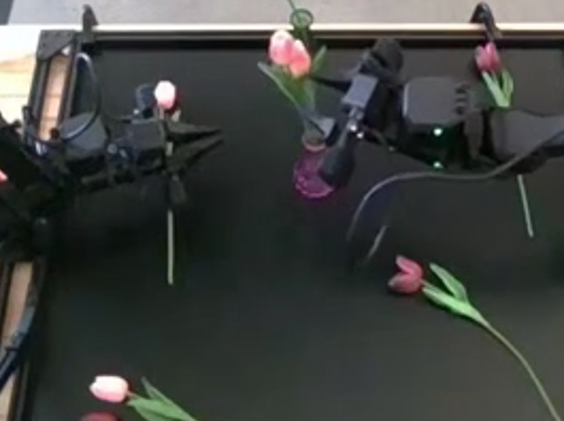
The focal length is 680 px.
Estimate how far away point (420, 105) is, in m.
0.698
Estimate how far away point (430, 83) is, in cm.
70.8
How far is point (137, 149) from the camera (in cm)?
90.3
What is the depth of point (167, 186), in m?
0.928
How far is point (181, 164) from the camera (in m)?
0.940
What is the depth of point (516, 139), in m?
0.738
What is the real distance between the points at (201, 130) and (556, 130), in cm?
49.2
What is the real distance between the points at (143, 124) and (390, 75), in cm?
33.2
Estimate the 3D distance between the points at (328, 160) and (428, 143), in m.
0.117
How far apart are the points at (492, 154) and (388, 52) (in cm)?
17.2
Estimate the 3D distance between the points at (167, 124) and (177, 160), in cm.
5.9
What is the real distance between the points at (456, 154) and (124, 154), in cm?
45.3
